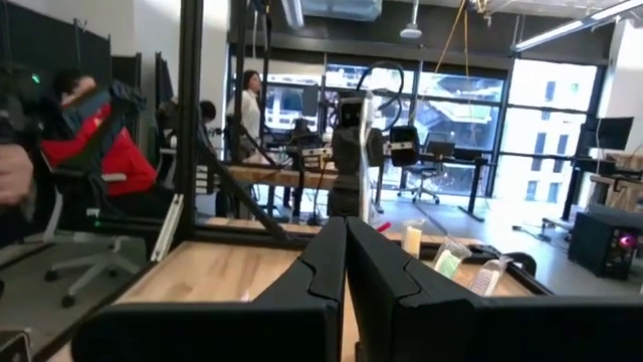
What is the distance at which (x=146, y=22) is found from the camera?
338.5 cm

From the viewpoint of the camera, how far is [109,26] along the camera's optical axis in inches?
120.68

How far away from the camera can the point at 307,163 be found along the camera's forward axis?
1.732 m

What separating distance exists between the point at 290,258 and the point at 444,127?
176.09 inches

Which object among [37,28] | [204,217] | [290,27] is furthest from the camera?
[290,27]

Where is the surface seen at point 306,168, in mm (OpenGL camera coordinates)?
(-67, 50, -1721)

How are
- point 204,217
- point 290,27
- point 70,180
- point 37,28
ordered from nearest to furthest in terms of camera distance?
point 70,180 < point 204,217 < point 37,28 < point 290,27

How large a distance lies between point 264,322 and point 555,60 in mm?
5563

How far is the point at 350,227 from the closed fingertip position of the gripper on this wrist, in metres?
0.013

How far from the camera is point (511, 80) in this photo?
14.679 ft

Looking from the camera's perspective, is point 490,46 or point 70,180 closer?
point 70,180

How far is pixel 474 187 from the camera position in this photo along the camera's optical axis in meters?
4.349

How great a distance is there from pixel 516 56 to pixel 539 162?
59.34 inches

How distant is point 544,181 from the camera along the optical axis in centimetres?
462.7

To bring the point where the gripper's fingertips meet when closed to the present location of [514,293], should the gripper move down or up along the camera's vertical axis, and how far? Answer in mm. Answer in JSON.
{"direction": "down", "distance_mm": 201}

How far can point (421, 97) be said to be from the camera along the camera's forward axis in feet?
15.103

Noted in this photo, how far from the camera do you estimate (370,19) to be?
424.6cm

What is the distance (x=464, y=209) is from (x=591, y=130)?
1624 mm

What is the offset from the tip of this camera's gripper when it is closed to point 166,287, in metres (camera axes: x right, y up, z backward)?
(-0.264, -0.162, -0.426)

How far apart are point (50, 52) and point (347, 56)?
10.434 ft

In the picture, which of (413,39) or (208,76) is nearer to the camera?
(208,76)

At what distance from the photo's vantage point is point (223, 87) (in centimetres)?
361.3

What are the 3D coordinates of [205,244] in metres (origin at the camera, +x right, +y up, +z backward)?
(-0.252, -0.148, -0.718)

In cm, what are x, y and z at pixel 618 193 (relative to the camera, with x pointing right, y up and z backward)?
(286.6, -15.2, -309.2)

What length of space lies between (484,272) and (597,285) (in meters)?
3.097

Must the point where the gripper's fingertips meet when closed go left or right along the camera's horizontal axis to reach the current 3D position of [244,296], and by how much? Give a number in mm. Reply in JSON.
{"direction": "left", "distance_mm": 133}

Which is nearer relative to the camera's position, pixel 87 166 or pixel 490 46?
pixel 87 166
